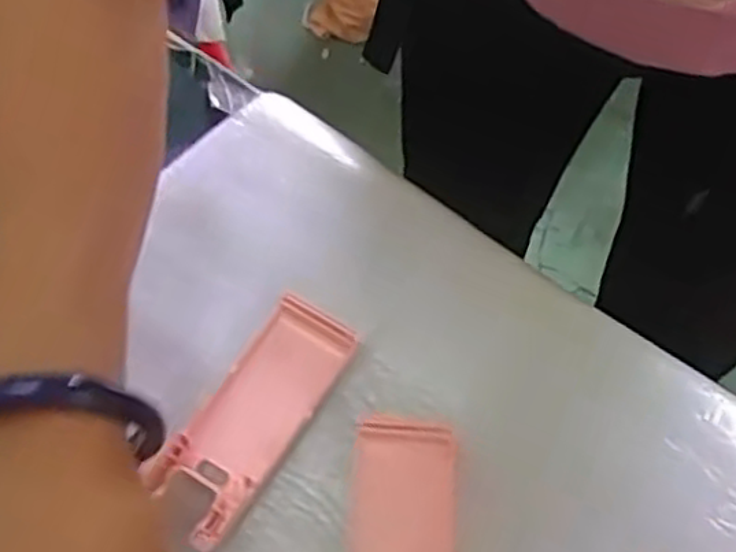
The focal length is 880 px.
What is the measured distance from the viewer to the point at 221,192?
40.8 centimetres

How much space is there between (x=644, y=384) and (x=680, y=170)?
29.8cm

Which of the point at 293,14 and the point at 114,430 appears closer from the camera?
the point at 114,430

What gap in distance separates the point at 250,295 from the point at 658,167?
0.367m

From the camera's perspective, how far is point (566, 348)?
15.02 inches

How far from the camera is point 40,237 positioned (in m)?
0.287

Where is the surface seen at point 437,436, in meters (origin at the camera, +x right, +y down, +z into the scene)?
(0.027, 0.062, 0.341)

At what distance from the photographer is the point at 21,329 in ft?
0.913

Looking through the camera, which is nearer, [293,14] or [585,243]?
[585,243]

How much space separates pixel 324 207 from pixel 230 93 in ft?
0.263

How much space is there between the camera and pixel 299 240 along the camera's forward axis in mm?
405

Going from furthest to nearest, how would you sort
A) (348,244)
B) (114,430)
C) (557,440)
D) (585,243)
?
(585,243), (348,244), (557,440), (114,430)

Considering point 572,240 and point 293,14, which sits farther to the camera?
point 293,14

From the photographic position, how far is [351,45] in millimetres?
1412

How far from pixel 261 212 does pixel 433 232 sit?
0.081 metres

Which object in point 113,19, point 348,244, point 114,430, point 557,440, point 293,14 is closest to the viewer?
point 114,430

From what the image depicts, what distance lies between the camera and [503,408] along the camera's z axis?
37.6 centimetres

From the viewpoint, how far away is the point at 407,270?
0.399 meters

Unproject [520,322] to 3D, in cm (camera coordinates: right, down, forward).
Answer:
(6.7, 2.1, 38.9)

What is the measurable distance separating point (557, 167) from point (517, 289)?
0.394 meters

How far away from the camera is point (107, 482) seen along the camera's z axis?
0.260m

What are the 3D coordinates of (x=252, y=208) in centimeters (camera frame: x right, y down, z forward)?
(-5.4, -3.1, 40.8)

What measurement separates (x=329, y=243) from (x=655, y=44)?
0.580 ft
